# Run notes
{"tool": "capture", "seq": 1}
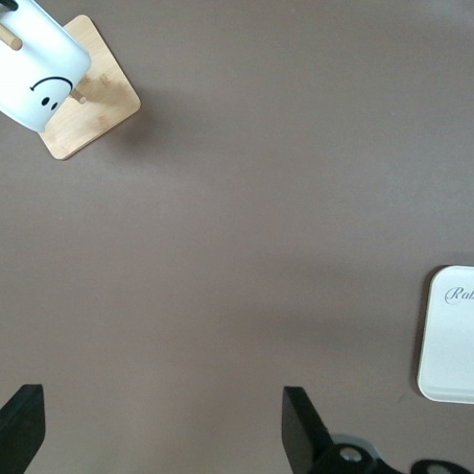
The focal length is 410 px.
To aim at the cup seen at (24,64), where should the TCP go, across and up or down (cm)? Left: 13.0 cm, up: 20.8 cm
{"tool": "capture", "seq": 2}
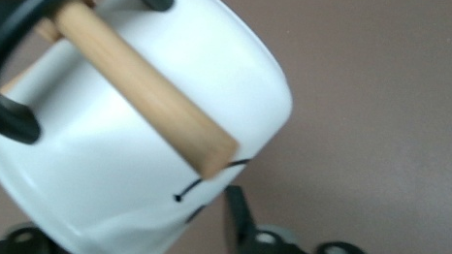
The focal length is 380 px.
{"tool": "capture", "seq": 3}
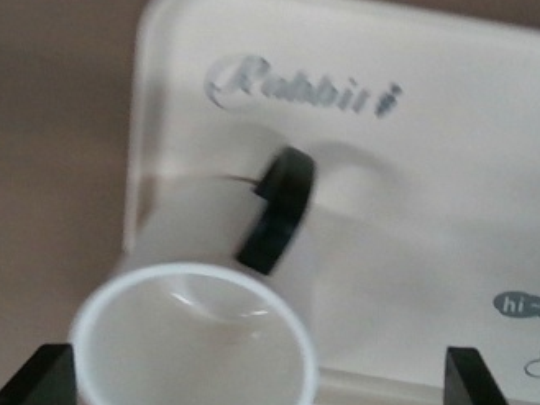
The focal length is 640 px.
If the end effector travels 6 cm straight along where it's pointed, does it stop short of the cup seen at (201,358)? Yes
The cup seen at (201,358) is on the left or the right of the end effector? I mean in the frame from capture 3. Left
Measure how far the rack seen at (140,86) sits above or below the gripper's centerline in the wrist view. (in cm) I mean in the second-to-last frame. Up: 6.6 cm
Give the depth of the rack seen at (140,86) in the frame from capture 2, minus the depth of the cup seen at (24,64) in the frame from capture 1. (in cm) -25.5 cm
